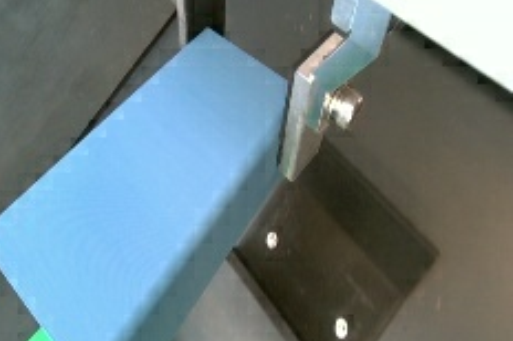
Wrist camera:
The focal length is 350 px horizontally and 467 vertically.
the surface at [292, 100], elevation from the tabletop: 195 millimeters
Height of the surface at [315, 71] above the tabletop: 203 millimeters
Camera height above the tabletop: 306 millimeters
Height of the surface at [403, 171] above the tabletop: 0 millimeters
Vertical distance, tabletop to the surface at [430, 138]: 0 millimeters
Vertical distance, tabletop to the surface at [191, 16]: 188 millimeters
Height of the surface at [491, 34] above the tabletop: 246 millimeters
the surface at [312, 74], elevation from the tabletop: 203 millimeters
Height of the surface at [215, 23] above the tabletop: 176 millimeters
